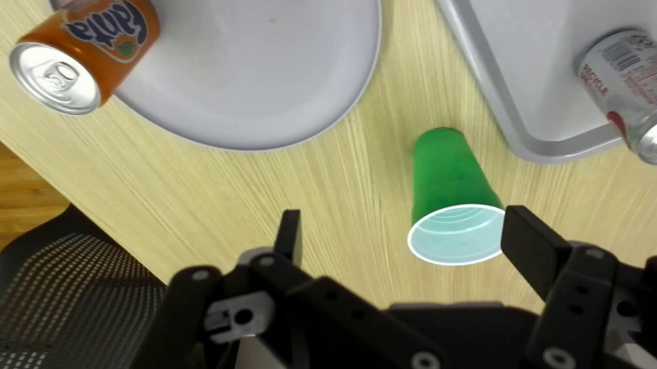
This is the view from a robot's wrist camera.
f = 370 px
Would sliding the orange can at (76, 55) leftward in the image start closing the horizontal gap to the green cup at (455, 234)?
no
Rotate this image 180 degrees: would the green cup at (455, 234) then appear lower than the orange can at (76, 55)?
no
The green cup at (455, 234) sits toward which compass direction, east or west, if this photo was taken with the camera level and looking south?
west
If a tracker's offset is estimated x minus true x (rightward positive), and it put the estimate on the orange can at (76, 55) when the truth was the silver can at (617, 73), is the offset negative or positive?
negative
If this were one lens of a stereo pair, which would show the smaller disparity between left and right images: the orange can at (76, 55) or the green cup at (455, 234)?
the green cup
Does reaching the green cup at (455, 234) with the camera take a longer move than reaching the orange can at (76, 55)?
yes
